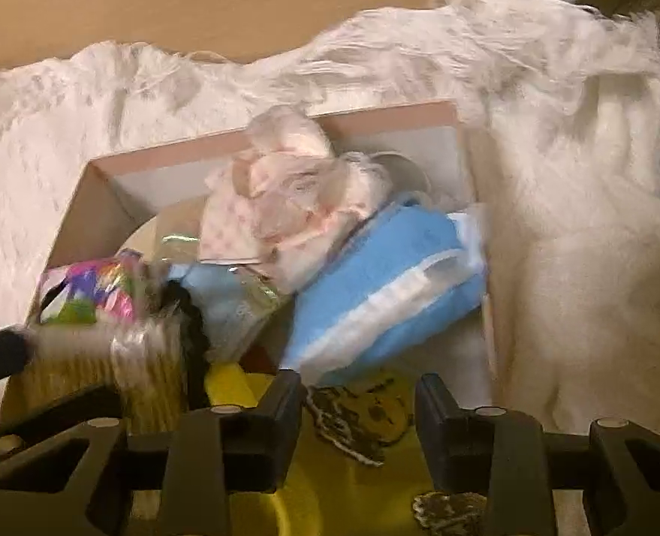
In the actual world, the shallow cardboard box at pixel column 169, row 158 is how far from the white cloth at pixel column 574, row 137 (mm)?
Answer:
194 millimeters
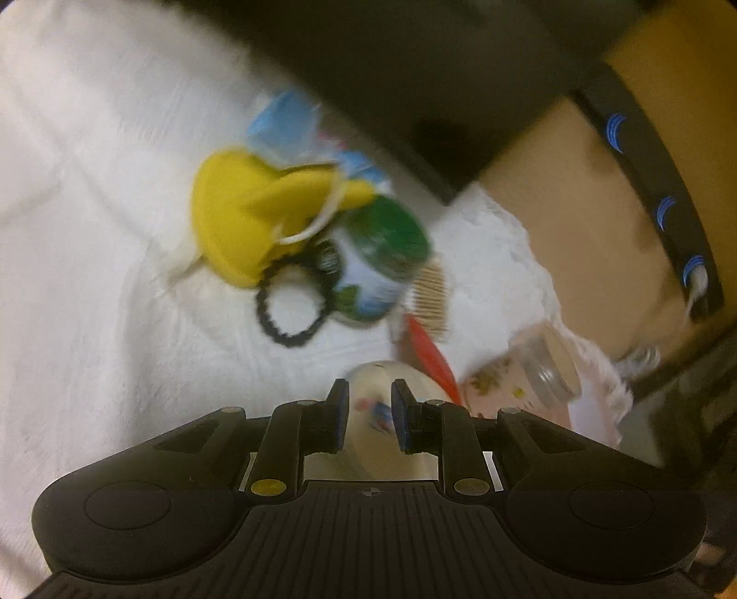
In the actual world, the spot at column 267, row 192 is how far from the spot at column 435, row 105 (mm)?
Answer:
227 millimeters
